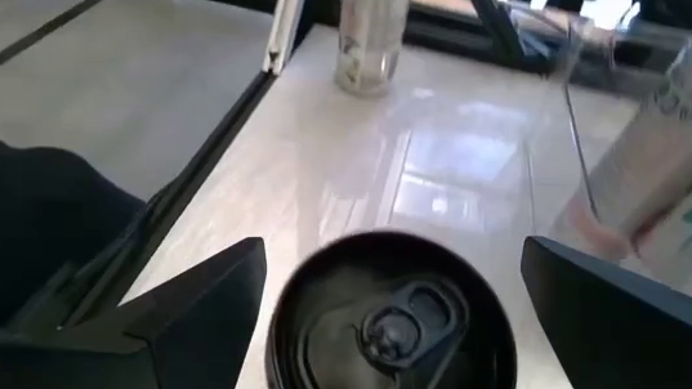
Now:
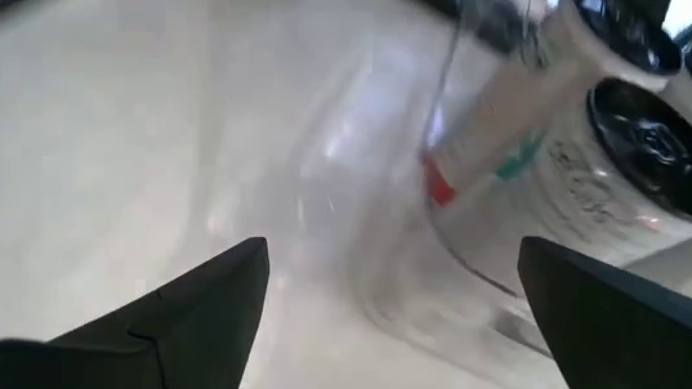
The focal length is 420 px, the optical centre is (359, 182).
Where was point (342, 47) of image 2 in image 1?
[448, 125]
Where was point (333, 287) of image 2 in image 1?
[533, 349]
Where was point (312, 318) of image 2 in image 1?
[527, 383]
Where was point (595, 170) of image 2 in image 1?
out of view
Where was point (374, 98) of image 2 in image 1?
[493, 163]
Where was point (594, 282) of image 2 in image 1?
on the gripper
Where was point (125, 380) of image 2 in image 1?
on the gripper
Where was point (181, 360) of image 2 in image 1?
on the gripper
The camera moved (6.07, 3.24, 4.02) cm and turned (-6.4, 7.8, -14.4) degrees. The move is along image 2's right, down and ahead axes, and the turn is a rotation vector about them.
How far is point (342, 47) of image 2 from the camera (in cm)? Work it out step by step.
Match in image 1: (448, 125)
Lens distortion: small
With the camera's turn undone = (448, 125) rotated by (6.4, -7.8, 14.4) degrees = (408, 95)
Parallax in x = 408 − 342 = 66 px
Pixels from centre = 408 − 359 = 49 px
Depth = (focal length × move right − pixels from centre × move ahead) ÷ parallax = (420 × 6.07 − 49 × 4.02) ÷ 66 = (2549.4 − 196.98) ÷ 66 = 2352.42 ÷ 66 = 35.6 cm
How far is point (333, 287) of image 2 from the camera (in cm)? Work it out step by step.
Match in image 1: (533, 349)
Lens distortion: small
With the camera's turn undone = (533, 349) rotated by (6.4, -7.8, 14.4) degrees = (427, 320)
Parallax in x = 427 − 333 = 94 px
Pixels from centre = 427 − 359 = 68 px
Depth = (focal length × move right − pixels from centre × move ahead) ÷ parallax = (420 × 6.07 − 68 × 4.02) ÷ 94 = (2549.4 − 273.36) ÷ 94 = 2276.04 ÷ 94 = 24.2 cm
